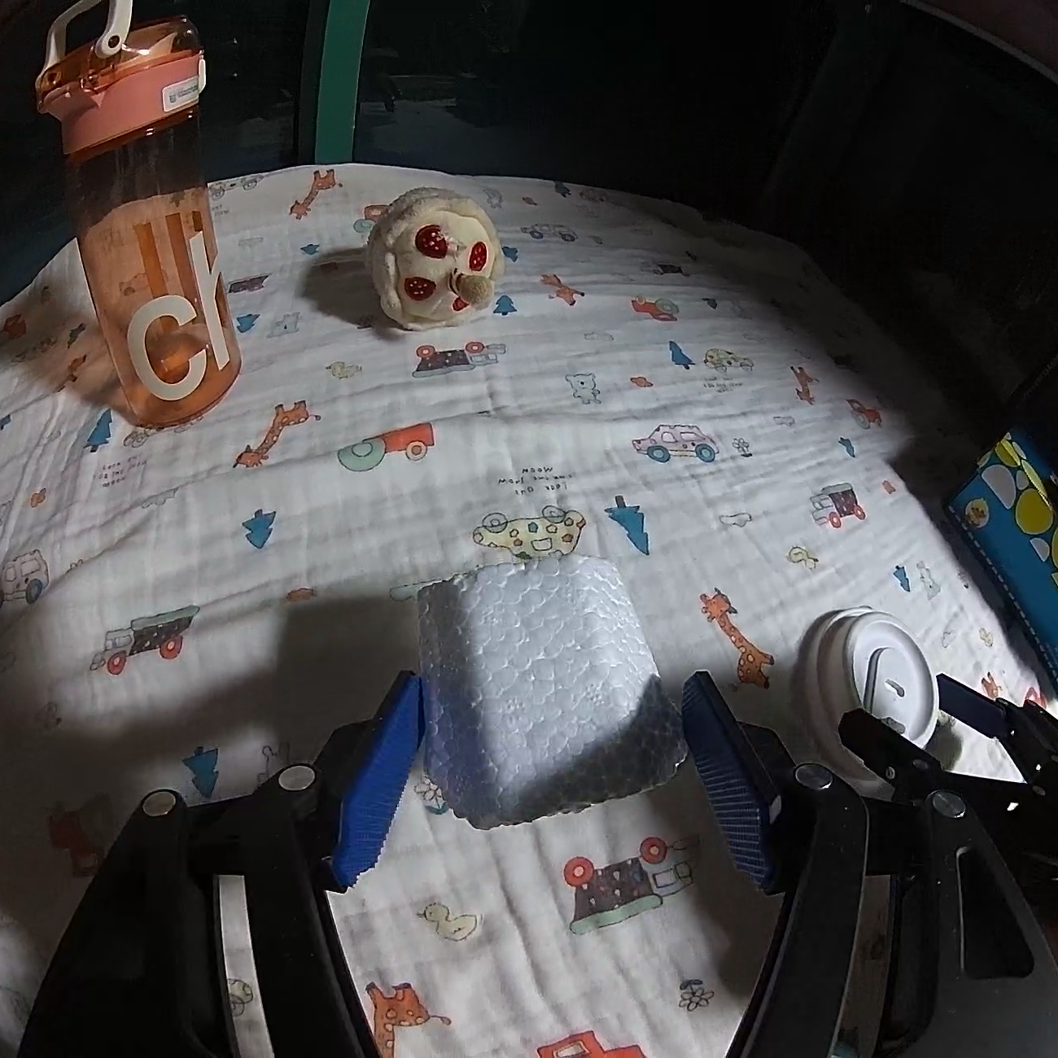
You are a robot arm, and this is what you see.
The white styrofoam block near (549, 714) — how wide is it in reality in centimetres? Return JSON.
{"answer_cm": 5.4}

checking depth order, the white styrofoam block near (549, 714) or the patterned sheet near (128, 611) nearer the camera? Return JSON.
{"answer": "white styrofoam block"}

Distance of the small plush toy near (431, 251) from the lens in centimetres? Return JSON.
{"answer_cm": 23.0}

What is the Euclidean distance between the white styrofoam block near (549, 714) and the patterned sheet near (128, 611) in centimetres? Return JSON.
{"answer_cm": 18.3}

